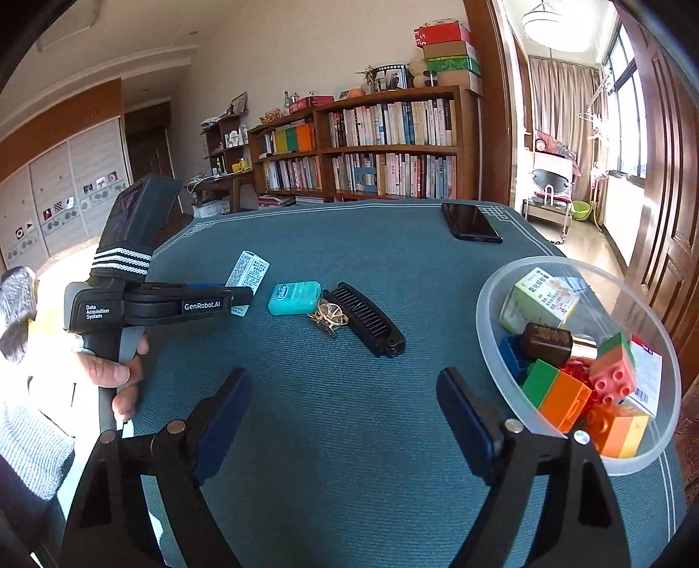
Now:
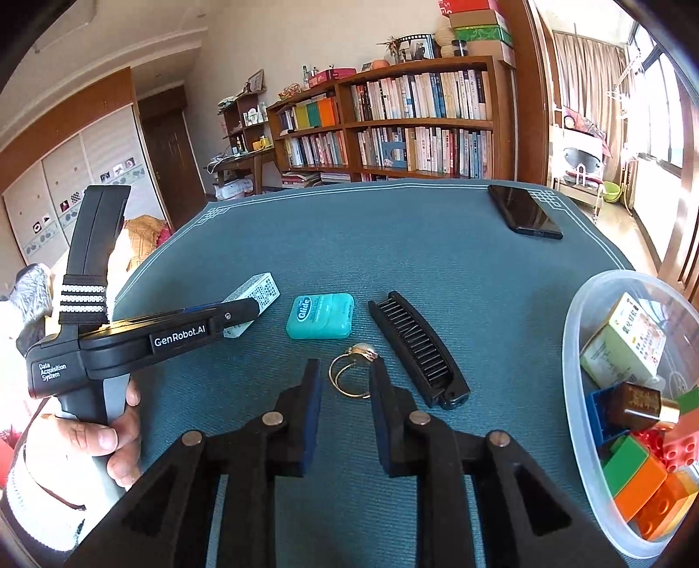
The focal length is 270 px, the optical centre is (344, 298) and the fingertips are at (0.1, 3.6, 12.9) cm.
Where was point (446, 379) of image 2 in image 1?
[386, 333]
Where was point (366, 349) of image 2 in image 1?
[327, 318]
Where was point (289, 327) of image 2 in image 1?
[270, 305]
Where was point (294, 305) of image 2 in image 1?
[274, 289]
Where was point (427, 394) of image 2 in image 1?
[372, 344]
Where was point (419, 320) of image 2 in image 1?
[364, 299]
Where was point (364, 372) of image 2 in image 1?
[327, 336]
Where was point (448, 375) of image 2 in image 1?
[387, 331]
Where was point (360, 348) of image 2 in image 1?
[323, 318]
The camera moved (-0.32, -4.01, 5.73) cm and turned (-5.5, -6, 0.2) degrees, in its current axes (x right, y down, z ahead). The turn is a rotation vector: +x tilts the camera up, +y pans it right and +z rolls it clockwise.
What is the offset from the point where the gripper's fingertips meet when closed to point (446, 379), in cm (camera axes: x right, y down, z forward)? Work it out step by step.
Same point in image 1: (386, 333)
Lens distortion: too large to triangulate
Estimated depth ~ 14.4 cm
Right of the camera ~ 5.9 cm
Down from the camera ~ 4.7 cm
From the fingertips = (right, down, depth) - fingertips = (5.9, 4.7, 14.4) - (0.1, 3.6, 12.9) = (5.8, 1.1, 1.5) cm
Is that point where the fingertips would close? no
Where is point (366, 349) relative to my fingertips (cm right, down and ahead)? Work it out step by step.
Same point in image 1: (327, 318)
Lens distortion: small
Without the rotation = (327, 318) rotated by (5.5, 6, -0.2) degrees = (355, 292)
Shift in y = 292 - 349 = -57 px
Pixels from centre = 292 - 298 = -6 px
Depth = (focal length * move down - pixels from centre * move ahead) / shift = (270 * (-4.01) - (-6) * 5.73) / (-57) = (-1082.7 - (-34.38)) / (-57) = -1048.32 / (-57) = 18.4 cm
Right of the camera = (x - centre x) * depth / focal length = (366 - 344) * 18.4 / 270 = 1.5 cm
Down from the camera = (y - centre y) * depth / focal length = (349 - 298) * 18.4 / 270 = 3.5 cm
From the fingertips = (right, down, depth) - fingertips = (1.5, 3.5, 18.4) - (0.1, 3.6, 12.9) = (1.4, -0.1, 5.5) cm
Is that point where the fingertips would close? no
